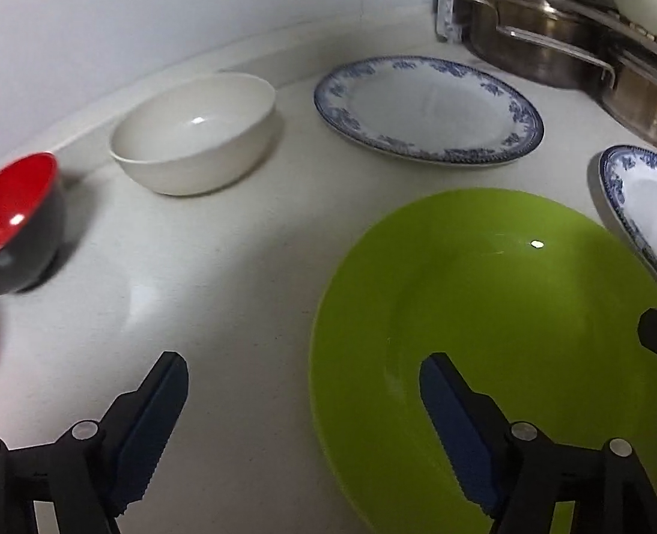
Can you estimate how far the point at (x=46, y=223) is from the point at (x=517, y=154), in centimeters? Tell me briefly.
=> approx 33.5 centimetres
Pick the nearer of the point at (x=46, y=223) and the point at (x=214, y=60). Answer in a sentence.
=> The point at (x=46, y=223) is closest.
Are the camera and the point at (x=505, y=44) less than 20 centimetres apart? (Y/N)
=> N
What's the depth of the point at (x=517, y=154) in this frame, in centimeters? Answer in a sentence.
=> Its depth is about 25.1 centimetres.
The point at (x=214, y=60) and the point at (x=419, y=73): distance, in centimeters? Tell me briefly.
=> Looks like 21.7 centimetres.
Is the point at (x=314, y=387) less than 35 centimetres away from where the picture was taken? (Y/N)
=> Y
